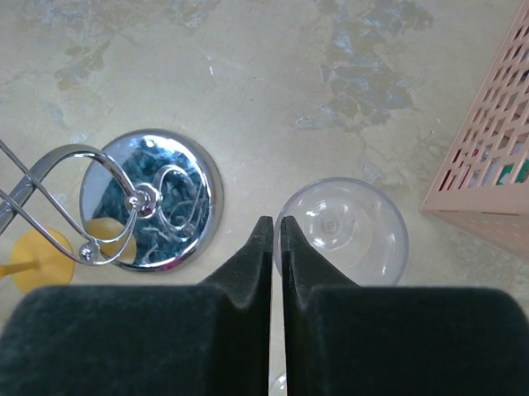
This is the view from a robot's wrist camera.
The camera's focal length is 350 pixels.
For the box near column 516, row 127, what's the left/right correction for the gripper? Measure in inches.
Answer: 5.9 to the right
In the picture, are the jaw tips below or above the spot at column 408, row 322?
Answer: above
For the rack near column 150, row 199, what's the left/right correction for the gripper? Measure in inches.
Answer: 4.9 to the left
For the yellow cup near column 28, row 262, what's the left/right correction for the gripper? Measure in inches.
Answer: 10.1 to the left
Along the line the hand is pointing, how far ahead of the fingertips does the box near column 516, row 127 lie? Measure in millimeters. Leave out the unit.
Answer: 85
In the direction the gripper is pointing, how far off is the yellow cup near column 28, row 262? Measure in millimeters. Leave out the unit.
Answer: 80
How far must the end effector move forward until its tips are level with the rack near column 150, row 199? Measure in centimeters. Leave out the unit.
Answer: 12.0
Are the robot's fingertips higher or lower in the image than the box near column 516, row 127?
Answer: lower
